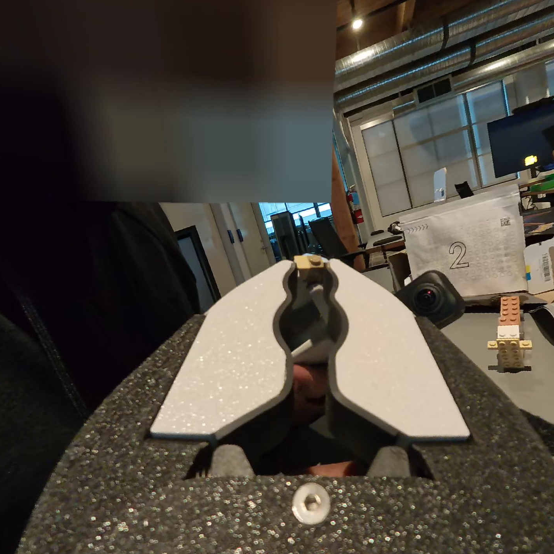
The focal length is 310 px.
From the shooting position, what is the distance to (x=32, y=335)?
20.2 cm

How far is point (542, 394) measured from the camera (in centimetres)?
21.1

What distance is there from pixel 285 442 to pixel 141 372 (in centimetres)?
22.0

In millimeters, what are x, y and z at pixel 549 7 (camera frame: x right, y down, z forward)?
(3704, -3632, 3987)

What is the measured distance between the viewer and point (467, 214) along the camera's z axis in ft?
1.404

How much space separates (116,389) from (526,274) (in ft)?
1.580

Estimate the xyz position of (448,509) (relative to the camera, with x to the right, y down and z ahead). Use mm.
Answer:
(27, 36, 45)

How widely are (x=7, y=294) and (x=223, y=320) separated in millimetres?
174

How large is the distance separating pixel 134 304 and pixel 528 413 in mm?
299

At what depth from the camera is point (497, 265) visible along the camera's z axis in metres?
0.403

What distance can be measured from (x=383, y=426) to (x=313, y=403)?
0.198 m

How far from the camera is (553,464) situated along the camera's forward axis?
5.3 cm

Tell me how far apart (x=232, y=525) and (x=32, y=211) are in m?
0.230

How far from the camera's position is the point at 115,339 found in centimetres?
24.8

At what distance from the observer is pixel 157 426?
0.067 meters

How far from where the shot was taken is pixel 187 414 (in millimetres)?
68

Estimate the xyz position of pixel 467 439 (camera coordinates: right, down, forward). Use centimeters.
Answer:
(3.9, 3.3, 5.8)

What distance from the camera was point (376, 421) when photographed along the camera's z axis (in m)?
0.063
